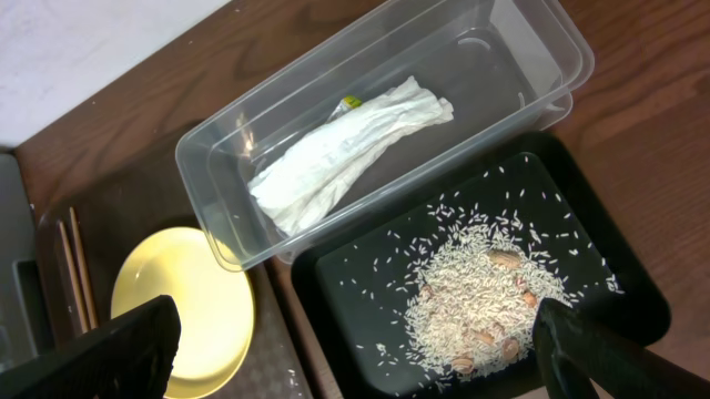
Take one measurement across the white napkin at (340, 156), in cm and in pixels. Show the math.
True size ≈ 19.5 cm
Edge pixels: (266, 213), (427, 90)
Size in pixels = sqrt((427 - 266)^2 + (213 - 90)^2) = 203 px
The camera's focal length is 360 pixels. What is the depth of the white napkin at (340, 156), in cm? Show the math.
Distance = focal length * true size / size in pixels = 360 * 19.5 / 203 = 34.6 cm
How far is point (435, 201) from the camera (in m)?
0.35
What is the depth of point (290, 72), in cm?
30.3
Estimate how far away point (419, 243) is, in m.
0.35
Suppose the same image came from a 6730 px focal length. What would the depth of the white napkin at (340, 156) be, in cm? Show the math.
Distance = focal length * true size / size in pixels = 6730 * 19.5 / 203 = 646.5 cm
